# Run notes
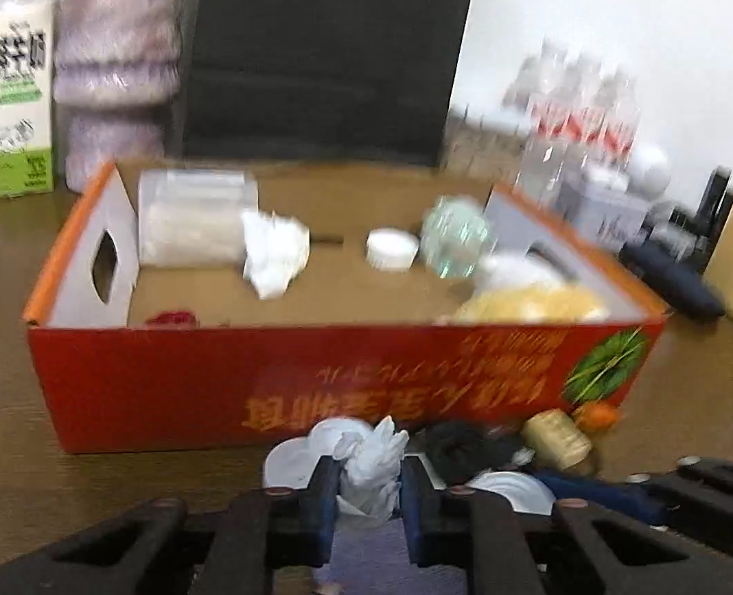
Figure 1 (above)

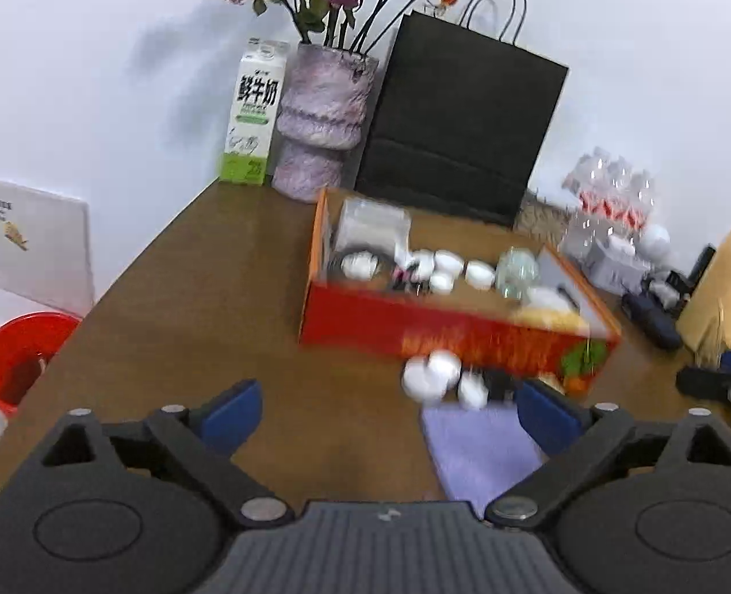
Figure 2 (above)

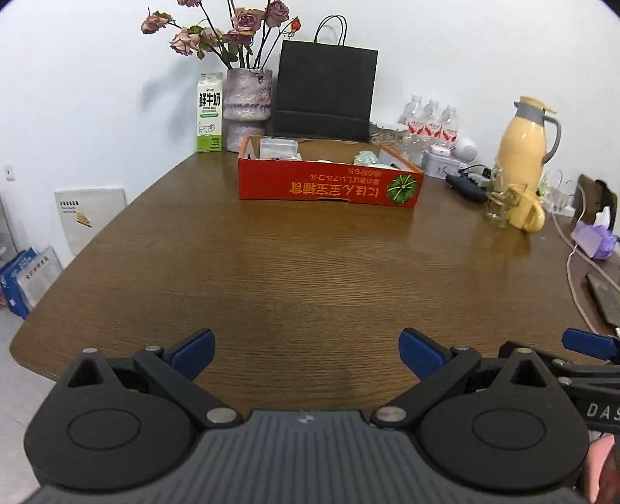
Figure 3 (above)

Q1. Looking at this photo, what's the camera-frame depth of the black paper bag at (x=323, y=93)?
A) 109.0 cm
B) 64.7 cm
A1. B)

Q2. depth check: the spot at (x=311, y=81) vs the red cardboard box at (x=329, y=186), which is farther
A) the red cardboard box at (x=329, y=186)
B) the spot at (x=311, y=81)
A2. B)

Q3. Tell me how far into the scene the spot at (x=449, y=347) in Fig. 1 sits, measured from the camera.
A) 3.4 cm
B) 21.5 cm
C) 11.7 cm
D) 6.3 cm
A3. B)

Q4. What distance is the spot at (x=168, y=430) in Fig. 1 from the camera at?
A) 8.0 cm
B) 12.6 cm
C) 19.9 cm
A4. C)

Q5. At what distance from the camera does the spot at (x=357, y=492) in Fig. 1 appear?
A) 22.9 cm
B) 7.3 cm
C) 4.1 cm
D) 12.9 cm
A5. D)

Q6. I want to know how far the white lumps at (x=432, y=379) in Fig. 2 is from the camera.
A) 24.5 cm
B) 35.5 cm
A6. B)

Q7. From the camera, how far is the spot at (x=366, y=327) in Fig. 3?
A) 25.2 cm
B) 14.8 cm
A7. A)

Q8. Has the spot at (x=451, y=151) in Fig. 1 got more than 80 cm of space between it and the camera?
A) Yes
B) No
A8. B)

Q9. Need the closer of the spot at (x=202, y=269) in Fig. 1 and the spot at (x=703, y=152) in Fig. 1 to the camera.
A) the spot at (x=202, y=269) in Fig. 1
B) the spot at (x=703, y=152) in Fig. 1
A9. A)

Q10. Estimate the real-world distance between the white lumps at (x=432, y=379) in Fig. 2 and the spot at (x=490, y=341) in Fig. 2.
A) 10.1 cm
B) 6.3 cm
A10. B)

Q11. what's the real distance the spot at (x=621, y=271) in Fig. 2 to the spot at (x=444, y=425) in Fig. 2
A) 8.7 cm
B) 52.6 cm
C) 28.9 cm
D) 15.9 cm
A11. B)

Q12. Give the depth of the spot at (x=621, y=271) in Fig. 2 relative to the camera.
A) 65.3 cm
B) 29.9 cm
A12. A)

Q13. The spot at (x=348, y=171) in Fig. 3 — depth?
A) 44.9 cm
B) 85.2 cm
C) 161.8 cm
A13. A)

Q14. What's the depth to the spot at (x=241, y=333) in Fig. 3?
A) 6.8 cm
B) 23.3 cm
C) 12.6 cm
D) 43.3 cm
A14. B)

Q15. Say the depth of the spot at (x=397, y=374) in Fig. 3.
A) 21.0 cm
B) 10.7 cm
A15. A)

